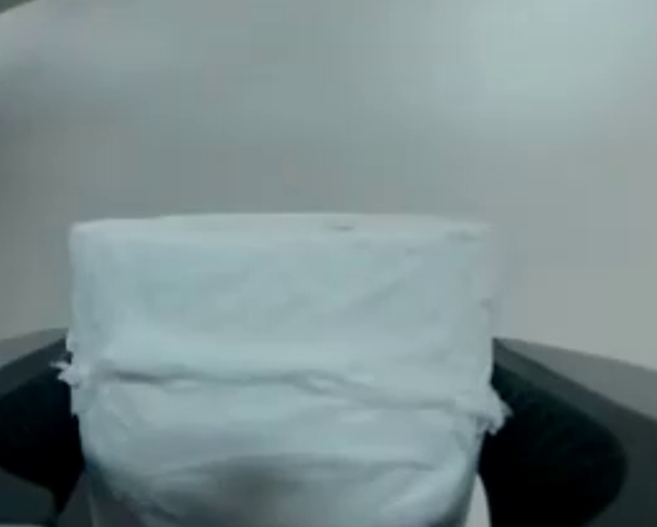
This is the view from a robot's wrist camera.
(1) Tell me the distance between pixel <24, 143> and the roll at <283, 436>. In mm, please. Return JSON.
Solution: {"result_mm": 346}
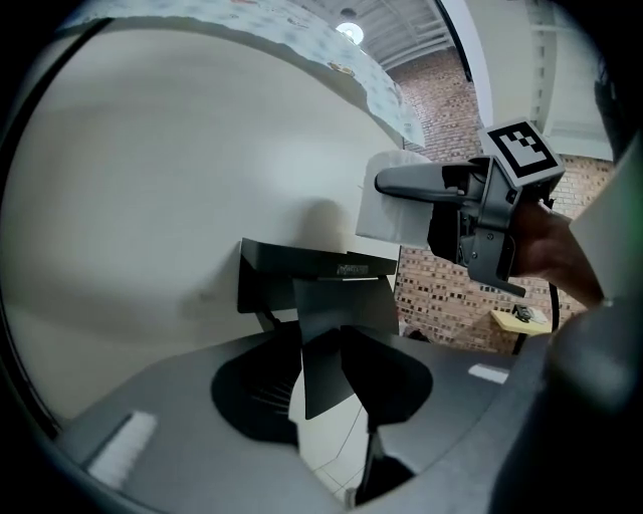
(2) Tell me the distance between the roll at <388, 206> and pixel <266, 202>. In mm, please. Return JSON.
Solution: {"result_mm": 149}
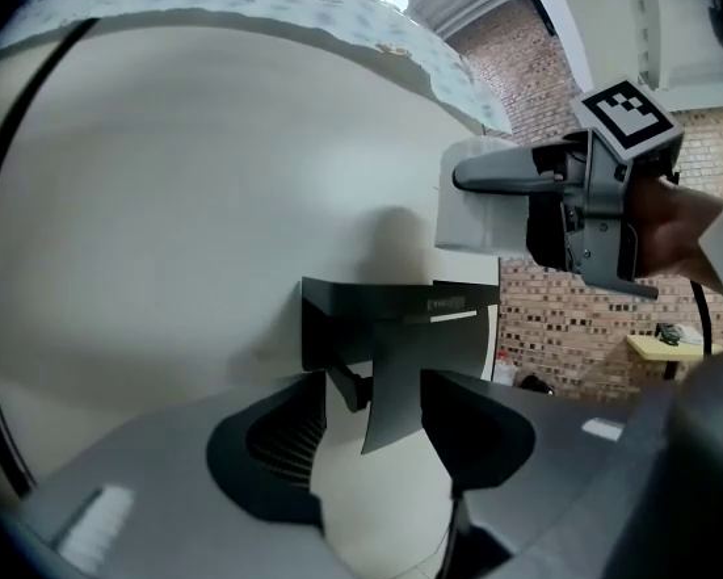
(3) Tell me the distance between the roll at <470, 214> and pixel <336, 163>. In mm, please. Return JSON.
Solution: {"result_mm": 160}
